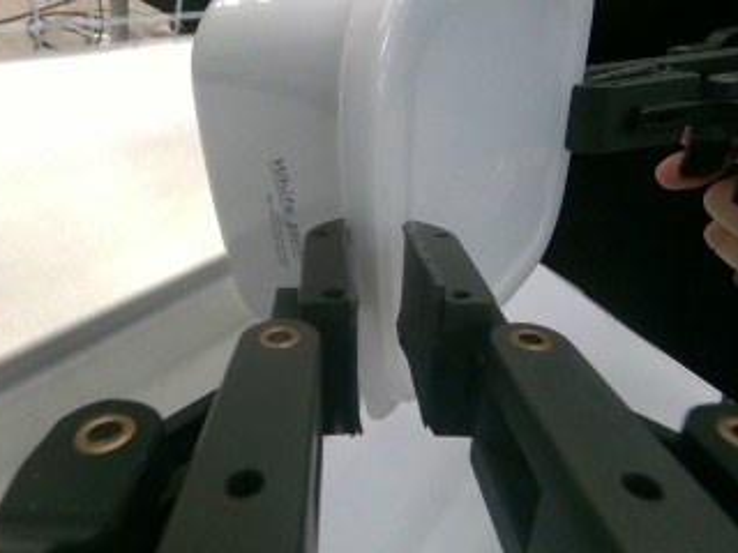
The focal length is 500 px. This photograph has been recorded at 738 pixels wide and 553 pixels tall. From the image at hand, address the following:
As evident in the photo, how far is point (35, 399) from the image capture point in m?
0.302

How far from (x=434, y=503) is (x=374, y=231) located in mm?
305

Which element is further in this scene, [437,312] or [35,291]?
[35,291]

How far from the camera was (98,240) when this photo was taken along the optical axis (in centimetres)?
40.8

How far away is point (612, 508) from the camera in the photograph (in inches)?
1.88

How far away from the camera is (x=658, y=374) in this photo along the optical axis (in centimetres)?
54.1

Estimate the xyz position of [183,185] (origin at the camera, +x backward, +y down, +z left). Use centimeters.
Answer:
(-49.0, -9.1, 18.5)

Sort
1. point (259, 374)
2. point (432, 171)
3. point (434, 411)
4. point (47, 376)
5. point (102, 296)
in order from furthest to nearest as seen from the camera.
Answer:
1. point (102, 296)
2. point (47, 376)
3. point (432, 171)
4. point (434, 411)
5. point (259, 374)

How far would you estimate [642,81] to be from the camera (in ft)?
0.564

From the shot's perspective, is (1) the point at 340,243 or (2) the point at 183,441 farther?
(1) the point at 340,243

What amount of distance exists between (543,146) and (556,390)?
146 mm

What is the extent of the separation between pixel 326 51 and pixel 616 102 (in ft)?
0.350

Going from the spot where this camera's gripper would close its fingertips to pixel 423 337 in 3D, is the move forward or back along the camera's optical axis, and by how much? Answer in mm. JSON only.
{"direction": "back", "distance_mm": 21}

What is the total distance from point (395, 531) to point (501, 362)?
31.4 cm

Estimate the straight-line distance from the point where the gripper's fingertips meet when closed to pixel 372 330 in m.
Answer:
0.028

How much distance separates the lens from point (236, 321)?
39.3cm

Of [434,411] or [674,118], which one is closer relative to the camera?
[434,411]

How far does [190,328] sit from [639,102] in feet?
1.047

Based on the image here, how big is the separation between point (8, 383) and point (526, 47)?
13.47 inches

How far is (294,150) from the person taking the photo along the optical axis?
0.464 feet

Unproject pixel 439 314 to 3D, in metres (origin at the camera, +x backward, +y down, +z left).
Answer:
(-0.084, 0.006, -0.012)

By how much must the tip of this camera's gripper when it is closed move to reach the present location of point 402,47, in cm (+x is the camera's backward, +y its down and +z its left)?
(0.8, -5.0, -0.3)

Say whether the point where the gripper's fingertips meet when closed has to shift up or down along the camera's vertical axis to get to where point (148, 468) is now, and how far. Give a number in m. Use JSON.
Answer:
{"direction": "down", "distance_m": 0.019}

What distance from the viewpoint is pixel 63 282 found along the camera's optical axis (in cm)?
36.8

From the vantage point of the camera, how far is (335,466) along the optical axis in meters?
0.356

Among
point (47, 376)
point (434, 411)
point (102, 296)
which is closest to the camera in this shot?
point (434, 411)

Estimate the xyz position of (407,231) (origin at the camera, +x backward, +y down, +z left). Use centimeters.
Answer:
(-11.0, -1.0, -0.8)
